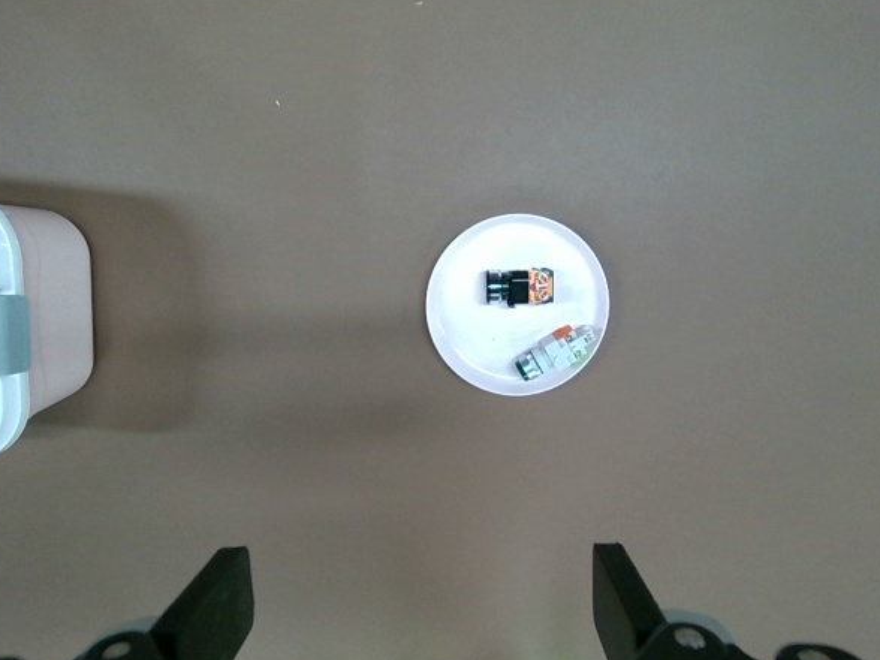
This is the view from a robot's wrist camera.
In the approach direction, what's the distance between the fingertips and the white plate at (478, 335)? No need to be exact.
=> Roughly 45 cm.
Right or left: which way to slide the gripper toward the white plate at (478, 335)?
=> Right.
